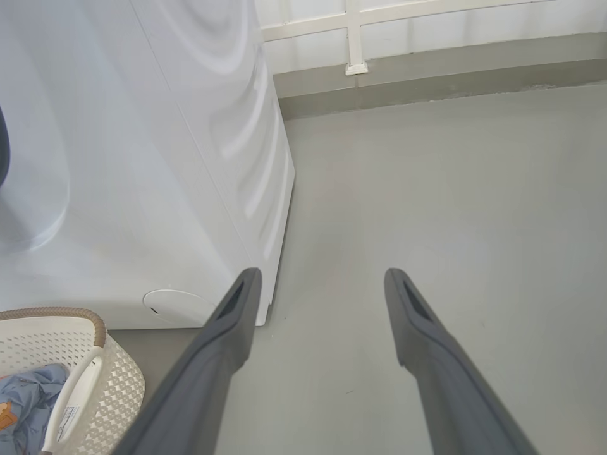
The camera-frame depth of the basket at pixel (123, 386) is 0.382 m.
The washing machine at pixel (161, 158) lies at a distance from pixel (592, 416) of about 0.508 m.
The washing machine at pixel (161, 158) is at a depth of 0.255 m.
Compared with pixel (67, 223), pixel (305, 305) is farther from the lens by 0.169 m.
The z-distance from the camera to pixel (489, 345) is 0.395 m.
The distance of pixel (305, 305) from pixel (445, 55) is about 0.927 m.
